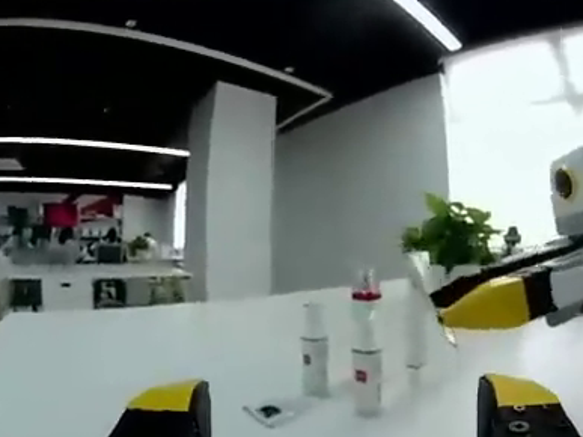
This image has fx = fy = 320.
camera range to the red-capped bottle at pixel [366, 342]: 0.3 m
the surface at [437, 119]/the white bottle at pixel [315, 348] closer to camera: the white bottle at pixel [315, 348]
the potted plant at pixel [454, 234] z distance from camera: 0.9 m
